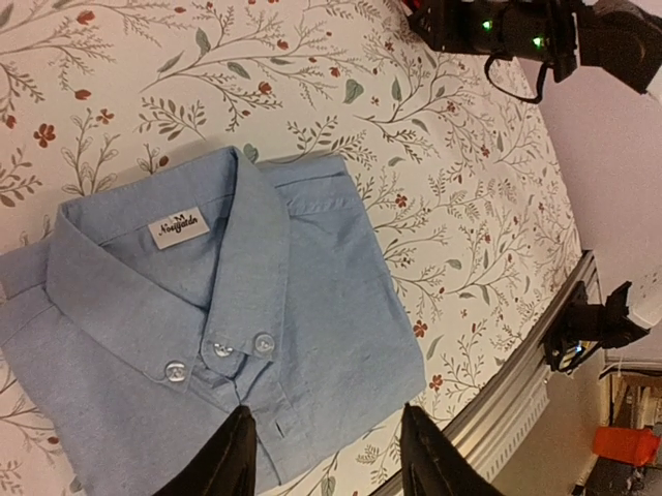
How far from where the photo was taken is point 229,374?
198 mm

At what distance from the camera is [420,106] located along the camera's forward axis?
0.360 metres

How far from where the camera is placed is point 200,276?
193 millimetres

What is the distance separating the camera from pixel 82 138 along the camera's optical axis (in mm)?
192

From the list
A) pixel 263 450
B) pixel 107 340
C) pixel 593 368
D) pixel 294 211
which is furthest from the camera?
pixel 593 368

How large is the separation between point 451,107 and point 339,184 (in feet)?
0.737

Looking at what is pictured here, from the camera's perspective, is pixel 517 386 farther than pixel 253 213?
Yes

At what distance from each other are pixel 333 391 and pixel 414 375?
8.1 centimetres

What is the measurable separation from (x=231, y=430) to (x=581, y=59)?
0.328 meters

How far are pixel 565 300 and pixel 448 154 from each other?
1.164 ft

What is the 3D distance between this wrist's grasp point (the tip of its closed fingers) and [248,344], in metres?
0.115

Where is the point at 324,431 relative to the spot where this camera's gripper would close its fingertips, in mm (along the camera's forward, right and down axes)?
(122, -3, 76)

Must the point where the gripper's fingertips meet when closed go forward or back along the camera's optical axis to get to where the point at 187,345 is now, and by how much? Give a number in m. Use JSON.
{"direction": "forward", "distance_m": 0.092}

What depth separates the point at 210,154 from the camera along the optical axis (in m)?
0.213

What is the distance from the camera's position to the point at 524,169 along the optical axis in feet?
1.546

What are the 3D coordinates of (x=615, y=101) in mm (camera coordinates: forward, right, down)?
(453, 519, -255)

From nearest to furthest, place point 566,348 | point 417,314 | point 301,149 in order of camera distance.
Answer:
point 301,149, point 417,314, point 566,348

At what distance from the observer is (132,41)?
21.3cm

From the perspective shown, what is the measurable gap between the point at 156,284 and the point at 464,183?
0.338 metres

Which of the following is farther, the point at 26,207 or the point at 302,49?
the point at 302,49

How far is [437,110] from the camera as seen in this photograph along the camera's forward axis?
375 millimetres

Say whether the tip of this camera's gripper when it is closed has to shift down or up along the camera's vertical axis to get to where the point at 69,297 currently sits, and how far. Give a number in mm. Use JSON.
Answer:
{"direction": "up", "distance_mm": 23}

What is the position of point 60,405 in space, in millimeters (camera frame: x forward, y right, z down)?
(146, -152, 93)

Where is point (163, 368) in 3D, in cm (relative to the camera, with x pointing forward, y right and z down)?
(17.5, -9.2, 7.0)

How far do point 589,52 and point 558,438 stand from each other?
2.002 feet

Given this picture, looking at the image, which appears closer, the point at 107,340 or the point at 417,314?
the point at 107,340

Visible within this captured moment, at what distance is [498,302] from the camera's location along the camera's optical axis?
1.288 feet
